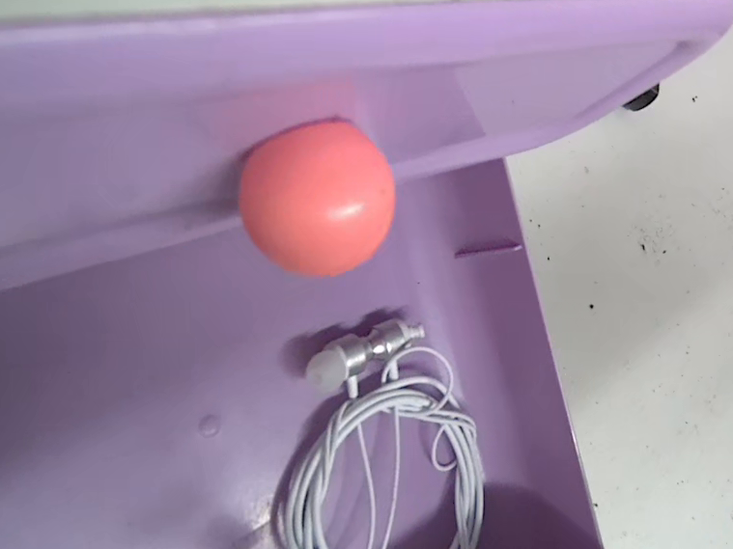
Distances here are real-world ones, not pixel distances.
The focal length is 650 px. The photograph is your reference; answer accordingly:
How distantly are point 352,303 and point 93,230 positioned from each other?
129 mm

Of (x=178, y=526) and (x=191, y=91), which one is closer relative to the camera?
(x=191, y=91)

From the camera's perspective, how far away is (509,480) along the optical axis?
0.816 feet

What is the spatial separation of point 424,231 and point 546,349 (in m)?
0.061

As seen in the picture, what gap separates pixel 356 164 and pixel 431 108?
2.0 cm

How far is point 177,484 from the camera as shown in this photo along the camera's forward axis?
0.203 meters

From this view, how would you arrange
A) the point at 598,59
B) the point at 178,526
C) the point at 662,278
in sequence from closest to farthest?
1. the point at 598,59
2. the point at 178,526
3. the point at 662,278

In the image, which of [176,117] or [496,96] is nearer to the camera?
[176,117]

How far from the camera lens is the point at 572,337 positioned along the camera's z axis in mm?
369

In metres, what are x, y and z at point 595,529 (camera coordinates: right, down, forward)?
(0.081, 0.083, 0.221)

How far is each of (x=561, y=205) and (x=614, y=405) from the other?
0.119 meters

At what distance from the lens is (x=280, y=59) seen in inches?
2.95

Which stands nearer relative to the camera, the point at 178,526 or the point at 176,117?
the point at 176,117

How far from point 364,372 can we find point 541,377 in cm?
6.1

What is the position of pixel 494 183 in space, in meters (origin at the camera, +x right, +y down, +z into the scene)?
(0.045, -0.029, 0.217)

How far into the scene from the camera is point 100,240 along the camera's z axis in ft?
0.373

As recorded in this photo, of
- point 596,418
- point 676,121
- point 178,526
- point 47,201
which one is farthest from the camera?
point 676,121

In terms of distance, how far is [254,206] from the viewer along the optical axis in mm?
104

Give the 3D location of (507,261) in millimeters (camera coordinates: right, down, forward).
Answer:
(50, -4, 223)

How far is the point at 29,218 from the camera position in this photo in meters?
0.095

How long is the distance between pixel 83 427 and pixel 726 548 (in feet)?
1.213

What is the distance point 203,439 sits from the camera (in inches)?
8.15

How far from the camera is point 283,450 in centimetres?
21.8
